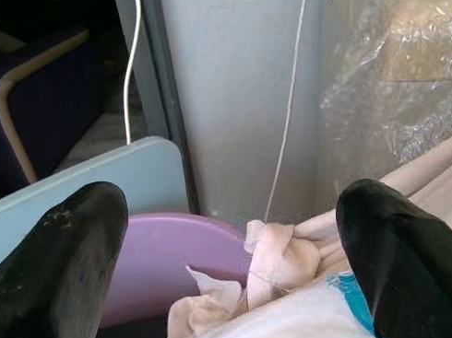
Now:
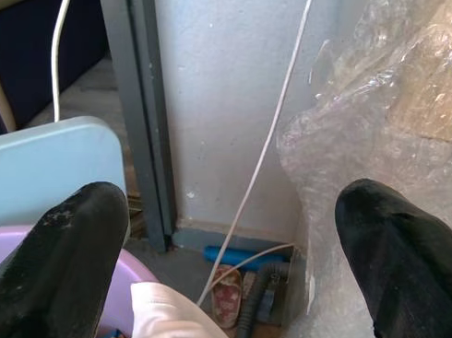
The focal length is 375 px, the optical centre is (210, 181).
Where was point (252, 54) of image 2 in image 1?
[252, 82]
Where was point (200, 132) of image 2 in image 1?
[217, 153]
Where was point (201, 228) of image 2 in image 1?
hidden
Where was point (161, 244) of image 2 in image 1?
hidden
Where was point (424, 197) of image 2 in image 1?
[406, 114]
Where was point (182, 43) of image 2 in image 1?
[194, 82]
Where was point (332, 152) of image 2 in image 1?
[352, 103]
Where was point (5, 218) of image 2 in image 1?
hidden
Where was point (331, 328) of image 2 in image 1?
hidden
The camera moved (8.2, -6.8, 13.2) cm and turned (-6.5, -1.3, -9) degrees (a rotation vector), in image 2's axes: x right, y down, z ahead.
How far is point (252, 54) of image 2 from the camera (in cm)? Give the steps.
Match in image 1: (252, 82)
Lens distortion: small
Without the rotation = (252, 82) rotated by (6.5, 1.3, 9) degrees = (281, 44)
Disparity in x = 281 - 252 = 29 px
Pixels from centre = 281 - 210 = 71 px
Depth = (focal length * move right - pixels from centre * move ahead) / disparity = (375 * 8.2 - 71 * 13.2) / 29 = (3075 - 937.2) / 29 = 2137.8 / 29 = 73.7 cm
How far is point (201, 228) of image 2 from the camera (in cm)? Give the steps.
Match in image 1: hidden, so can't triangulate
Depth ~ 100.6 cm
